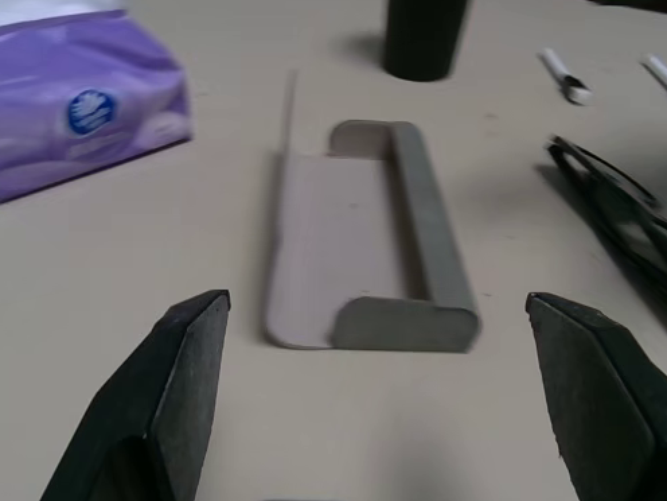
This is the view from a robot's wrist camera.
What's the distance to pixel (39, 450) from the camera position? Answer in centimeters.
17

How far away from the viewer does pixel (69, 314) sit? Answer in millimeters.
216

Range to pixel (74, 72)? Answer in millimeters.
268

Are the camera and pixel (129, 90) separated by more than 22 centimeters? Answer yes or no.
Yes

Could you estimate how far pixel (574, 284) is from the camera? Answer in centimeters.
25

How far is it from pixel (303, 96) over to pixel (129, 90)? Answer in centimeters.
14

